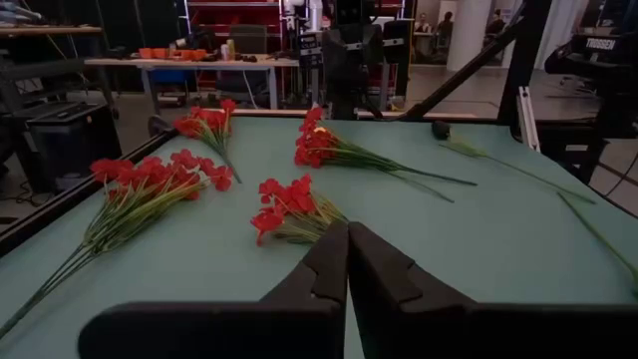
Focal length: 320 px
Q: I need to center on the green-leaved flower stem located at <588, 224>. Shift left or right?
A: right
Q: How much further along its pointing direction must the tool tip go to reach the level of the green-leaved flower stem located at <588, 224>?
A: 25.3 cm
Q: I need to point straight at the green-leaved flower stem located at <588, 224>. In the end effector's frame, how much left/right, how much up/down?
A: right: 31.5 cm; down: 12.6 cm
